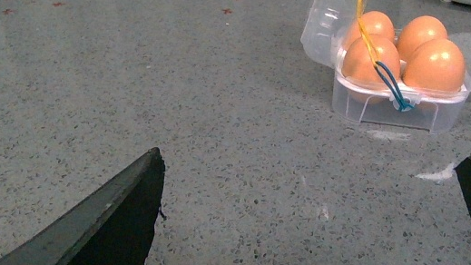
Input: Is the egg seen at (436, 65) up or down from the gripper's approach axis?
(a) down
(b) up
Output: (a)
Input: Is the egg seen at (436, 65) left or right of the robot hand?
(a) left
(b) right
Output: (b)
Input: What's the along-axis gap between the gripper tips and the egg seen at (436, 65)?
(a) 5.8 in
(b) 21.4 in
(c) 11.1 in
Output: (a)
